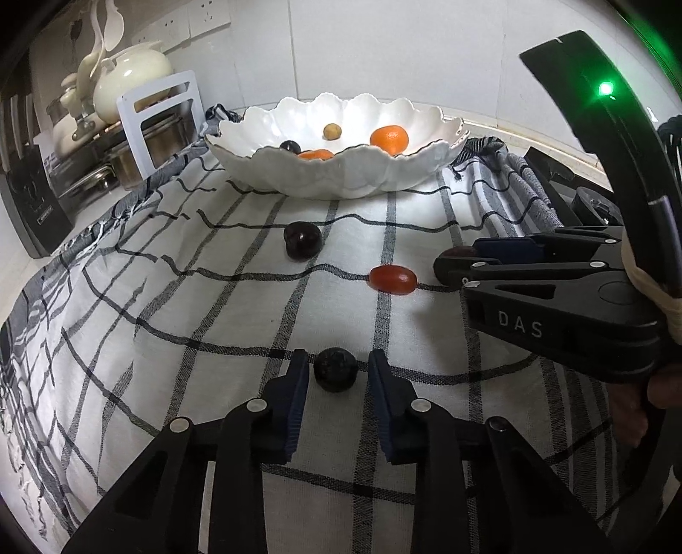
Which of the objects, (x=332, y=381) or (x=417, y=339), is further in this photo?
(x=417, y=339)

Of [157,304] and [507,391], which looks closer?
[507,391]

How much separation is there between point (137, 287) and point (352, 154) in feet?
0.668

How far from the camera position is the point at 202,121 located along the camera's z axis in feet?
1.203

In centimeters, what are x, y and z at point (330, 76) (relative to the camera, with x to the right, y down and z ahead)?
(-1.2, -34.5, 32.0)

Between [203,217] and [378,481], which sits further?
[203,217]

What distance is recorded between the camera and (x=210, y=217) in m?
0.232

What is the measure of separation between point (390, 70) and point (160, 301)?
0.432 metres

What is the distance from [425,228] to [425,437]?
175mm

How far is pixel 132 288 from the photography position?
0.177m

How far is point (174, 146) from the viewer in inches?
13.48

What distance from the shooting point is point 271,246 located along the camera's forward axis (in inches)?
7.77

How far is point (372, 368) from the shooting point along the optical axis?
106 mm

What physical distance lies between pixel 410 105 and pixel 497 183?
17.1 cm

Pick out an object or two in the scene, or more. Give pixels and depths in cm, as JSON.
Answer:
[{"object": "checked cloth", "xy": [229, 383], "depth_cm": 12.8}, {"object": "black berry", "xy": [336, 369], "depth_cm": 12.1}]

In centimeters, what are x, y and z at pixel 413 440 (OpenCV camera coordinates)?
(2.2, 4.4, 6.6)

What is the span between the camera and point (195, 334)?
0.147m

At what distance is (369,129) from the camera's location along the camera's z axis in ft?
1.090
